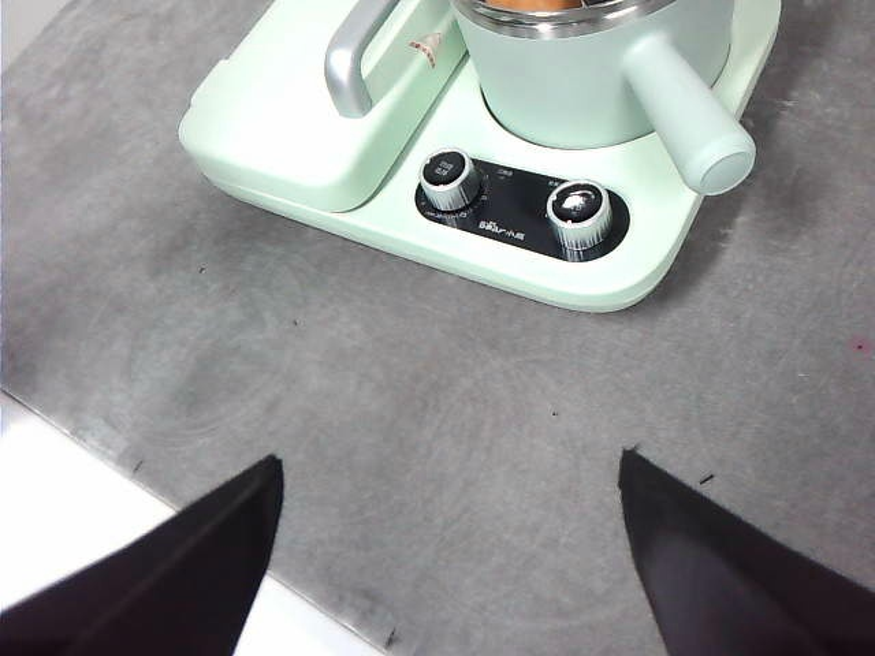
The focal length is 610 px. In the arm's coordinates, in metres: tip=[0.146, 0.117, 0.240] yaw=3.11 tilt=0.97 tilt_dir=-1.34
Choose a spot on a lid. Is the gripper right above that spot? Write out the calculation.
Lid: pixel (263, 129)
Spot straight below the gripper: (604, 611)
Gap right in the picture ≈ -0.171 m
Gap up in the picture ≈ 0.283 m
Picture right, in the arm's axes = (cos(yaw), sin(yaw)) = (cos(3.11), sin(3.11)) = (-1.000, 0.032)
Picture up, in the arm's axes = (-sin(yaw), cos(yaw)) = (-0.032, -1.000)
Move = gap right × picture right + gap up × picture up = -0.171 × (-1.000, 0.032) + 0.283 × (-0.032, -1.000) = (0.162, -0.288) m
New position = tip + move = (0.146, 0.117) + (0.162, -0.288) = (0.308, -0.171) m
Length of the move = √(0.162² + (-0.288)²) = 0.330 m
Lined up (within 0.02 m)? 0.330 ≥ 0.02, so no
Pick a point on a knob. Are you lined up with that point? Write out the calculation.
Knob: pixel (447, 176)
Spot straight below the gripper: (604, 611)
Gap right in the picture ≈ -0.050 m
Gap up in the picture ≈ 0.223 m
Picture right, in the arm's axes = (cos(yaw), sin(yaw)) = (cos(3.11), sin(3.11)) = (-1.000, 0.032)
Picture up, in the arm's axes = (-sin(yaw), cos(yaw)) = (-0.032, -1.000)
Move = gap right × picture right + gap up × picture up = -0.050 × (-1.000, 0.032) + 0.223 × (-0.032, -1.000) = (0.043, -0.225) m
New position = tip + move = (0.146, 0.117) + (0.043, -0.225) = (0.189, -0.108) m
Length of the move = √(0.043² + (-0.225)²) = 0.229 m
Lined up (within 0.02 m)? 0.229 ≥ 0.02, so no
